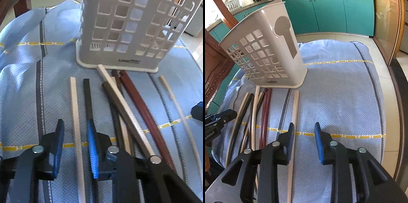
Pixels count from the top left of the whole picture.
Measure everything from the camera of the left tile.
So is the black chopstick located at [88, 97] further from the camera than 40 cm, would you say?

No

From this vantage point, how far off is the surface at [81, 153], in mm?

128 mm

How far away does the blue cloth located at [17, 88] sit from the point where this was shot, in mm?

137 mm

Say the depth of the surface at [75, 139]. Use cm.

13.3 cm

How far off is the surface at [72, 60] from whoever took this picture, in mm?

178 mm

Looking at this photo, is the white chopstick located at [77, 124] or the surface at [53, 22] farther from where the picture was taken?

The surface at [53, 22]

